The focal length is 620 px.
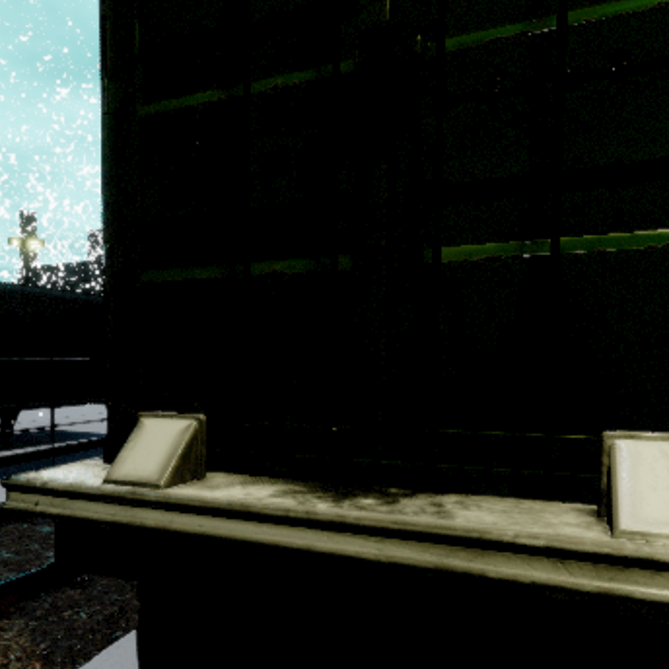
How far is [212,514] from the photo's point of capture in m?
2.00

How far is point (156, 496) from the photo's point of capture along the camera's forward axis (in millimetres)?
2062

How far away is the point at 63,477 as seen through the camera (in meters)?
2.33

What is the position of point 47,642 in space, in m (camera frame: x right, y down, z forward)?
(-2.00, 2.17, 3.92)

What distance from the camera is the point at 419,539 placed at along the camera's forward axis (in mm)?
1780

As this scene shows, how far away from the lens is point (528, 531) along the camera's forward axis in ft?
5.61

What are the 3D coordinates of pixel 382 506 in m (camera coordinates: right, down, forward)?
(0.14, 0.56, 1.97)

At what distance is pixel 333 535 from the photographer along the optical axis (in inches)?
73.3

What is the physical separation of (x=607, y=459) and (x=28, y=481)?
2.04 meters

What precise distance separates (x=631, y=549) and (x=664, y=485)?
0.25m

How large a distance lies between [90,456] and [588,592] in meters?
15.7

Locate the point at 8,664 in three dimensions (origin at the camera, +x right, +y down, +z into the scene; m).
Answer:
(-2.11, 2.15, 3.59)

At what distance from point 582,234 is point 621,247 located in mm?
126

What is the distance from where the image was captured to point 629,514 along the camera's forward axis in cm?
170

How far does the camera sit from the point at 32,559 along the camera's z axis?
560 centimetres

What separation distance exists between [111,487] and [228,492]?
17.7 inches

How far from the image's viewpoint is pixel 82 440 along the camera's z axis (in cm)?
1488
